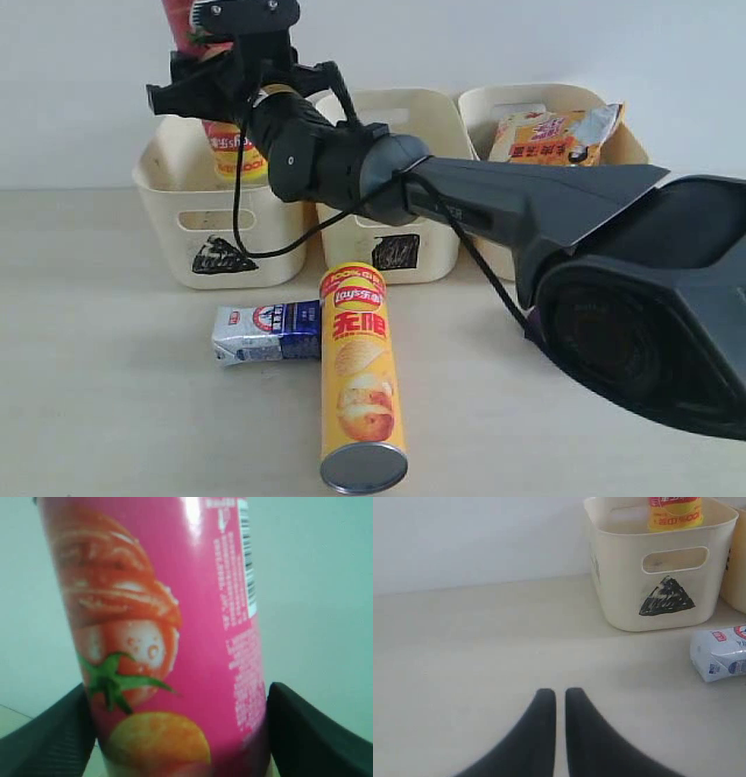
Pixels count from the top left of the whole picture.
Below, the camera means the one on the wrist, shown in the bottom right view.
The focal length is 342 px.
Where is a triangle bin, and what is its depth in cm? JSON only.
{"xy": [666, 572], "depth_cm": 42.1}
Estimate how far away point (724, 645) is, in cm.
35.7
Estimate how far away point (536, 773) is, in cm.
6.3
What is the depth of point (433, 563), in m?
0.68
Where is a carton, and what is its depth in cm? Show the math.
Location: (739, 648)
Edges: (735, 626), (743, 674)
Size in the image = sqrt((743 - 735)^2 + (674 - 626)^2) = 49 px
Real size ≈ 5.1 cm
Depth = focal length * real size / size in the image = 342 * 5.1 / 49 = 35.6 cm
